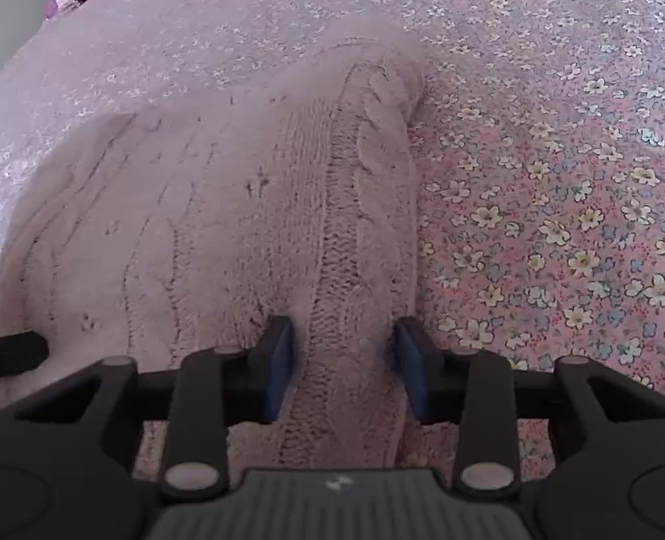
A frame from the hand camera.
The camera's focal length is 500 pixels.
- Find the distance between the spot at pixel [656, 167] and the camera.
- 16.4 centimeters.
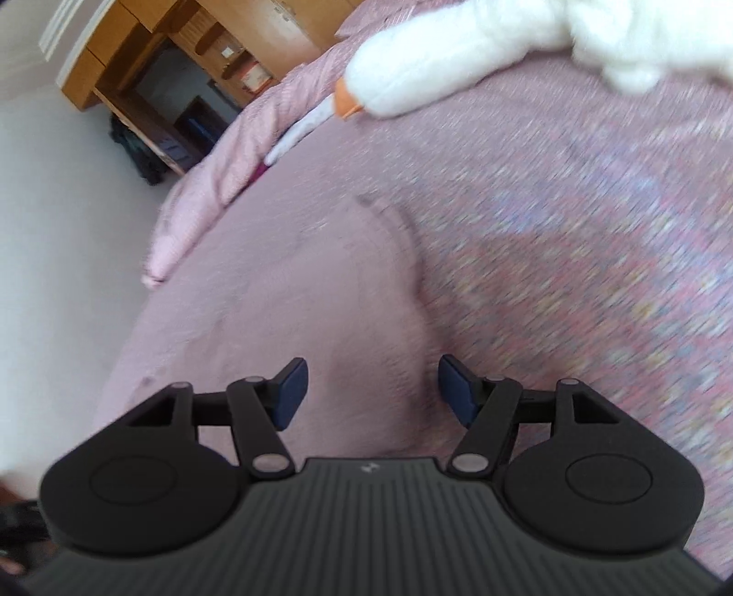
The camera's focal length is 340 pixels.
- Find the distance between the spot at pixel [610, 359] and the camera.
- 10.0 centimeters.
